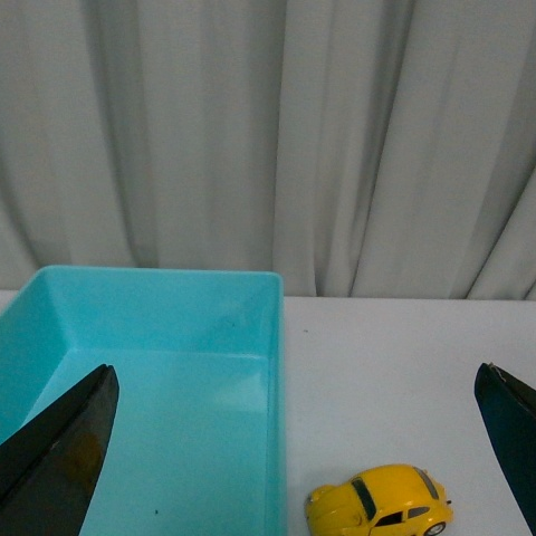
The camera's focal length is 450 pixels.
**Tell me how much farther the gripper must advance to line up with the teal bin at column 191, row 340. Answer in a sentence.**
Only counting the approach direction, the teal bin at column 191, row 340 is forward of the fingertip plane by 11.8 inches.

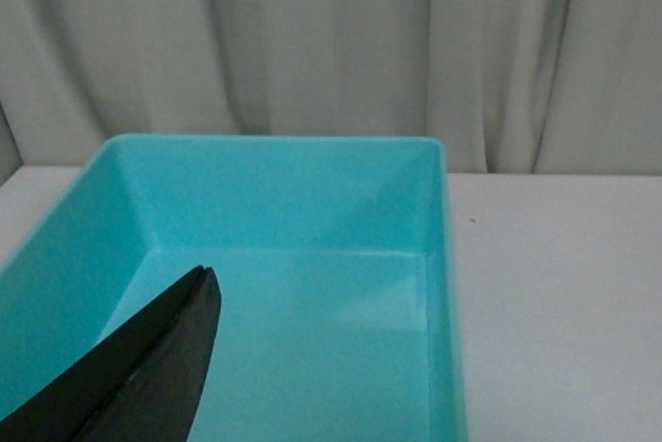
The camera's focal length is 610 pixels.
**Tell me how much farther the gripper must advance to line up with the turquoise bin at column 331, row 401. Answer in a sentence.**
Only counting the approach direction, the turquoise bin at column 331, row 401 is forward of the fingertip plane by 6.4 inches.

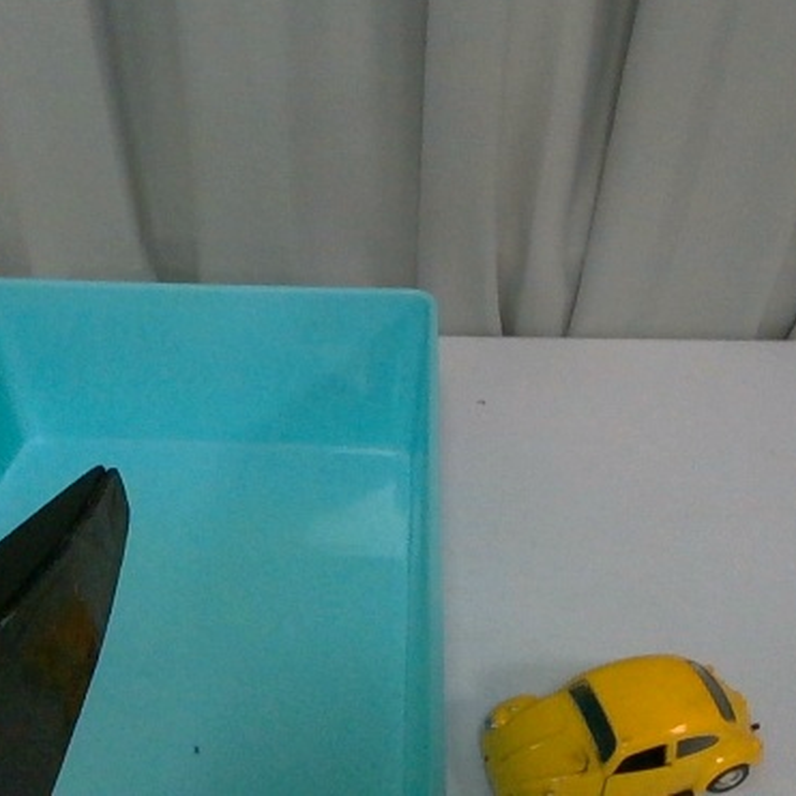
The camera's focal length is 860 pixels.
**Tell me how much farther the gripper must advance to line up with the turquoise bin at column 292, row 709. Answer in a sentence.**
Only counting the approach direction, the turquoise bin at column 292, row 709 is forward of the fingertip plane by 5.5 inches.

